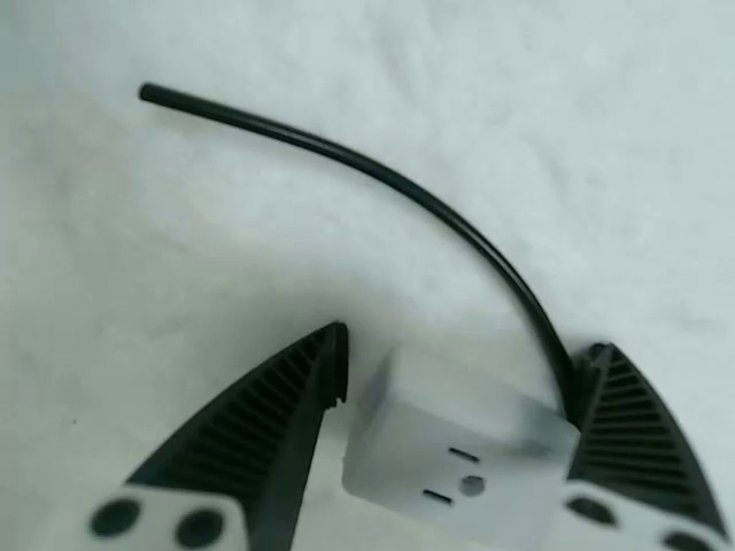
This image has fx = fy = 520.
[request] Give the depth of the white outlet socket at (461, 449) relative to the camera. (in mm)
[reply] 107
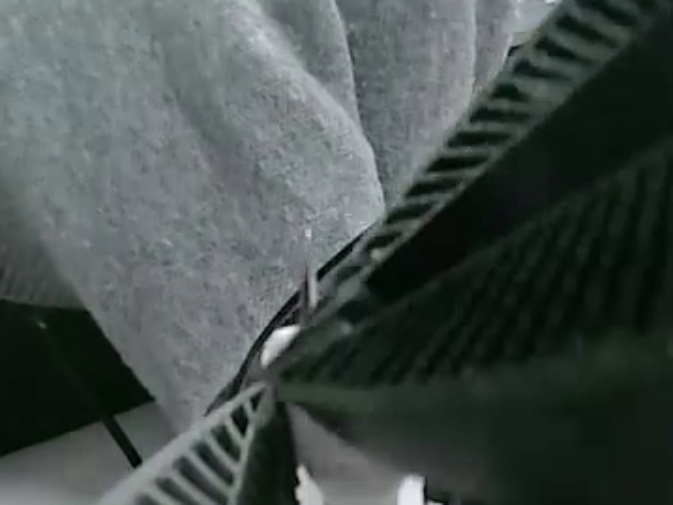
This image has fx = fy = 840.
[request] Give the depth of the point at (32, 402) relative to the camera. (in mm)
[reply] 476
